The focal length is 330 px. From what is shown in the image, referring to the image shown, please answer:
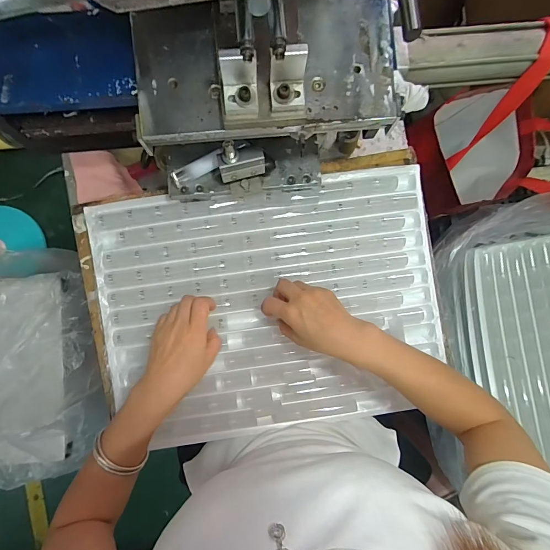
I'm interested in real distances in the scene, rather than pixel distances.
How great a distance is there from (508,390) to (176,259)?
603 millimetres

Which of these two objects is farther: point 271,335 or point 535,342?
point 535,342

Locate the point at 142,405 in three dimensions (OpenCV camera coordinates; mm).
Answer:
(-140, 138, 329)

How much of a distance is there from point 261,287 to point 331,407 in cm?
19.4

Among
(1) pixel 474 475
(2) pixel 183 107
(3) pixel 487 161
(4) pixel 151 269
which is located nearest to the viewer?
(1) pixel 474 475

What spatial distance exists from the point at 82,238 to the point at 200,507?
0.389 m

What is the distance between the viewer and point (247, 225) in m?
0.463

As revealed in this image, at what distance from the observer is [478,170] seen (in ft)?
2.424

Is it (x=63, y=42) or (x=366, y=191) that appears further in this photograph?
(x=366, y=191)

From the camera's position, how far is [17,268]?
901 mm

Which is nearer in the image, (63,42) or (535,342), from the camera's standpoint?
(63,42)

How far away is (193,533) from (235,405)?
8.95 inches

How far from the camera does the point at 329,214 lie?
468 mm

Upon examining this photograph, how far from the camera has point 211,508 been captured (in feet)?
0.720

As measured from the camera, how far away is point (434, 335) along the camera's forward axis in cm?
46.1

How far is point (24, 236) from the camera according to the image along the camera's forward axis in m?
1.063

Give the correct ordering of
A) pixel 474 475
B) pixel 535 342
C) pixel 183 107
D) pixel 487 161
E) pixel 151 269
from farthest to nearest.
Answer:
pixel 487 161
pixel 535 342
pixel 151 269
pixel 183 107
pixel 474 475

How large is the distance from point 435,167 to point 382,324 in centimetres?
29.9

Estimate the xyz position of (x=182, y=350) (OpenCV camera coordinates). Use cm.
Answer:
(-10.0, 8.3, 34.4)

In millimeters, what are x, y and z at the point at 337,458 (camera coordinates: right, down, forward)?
(51, 150, 252)

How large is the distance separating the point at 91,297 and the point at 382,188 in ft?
1.406

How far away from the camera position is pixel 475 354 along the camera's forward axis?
23.34 inches

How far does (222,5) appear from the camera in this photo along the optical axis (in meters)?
0.335
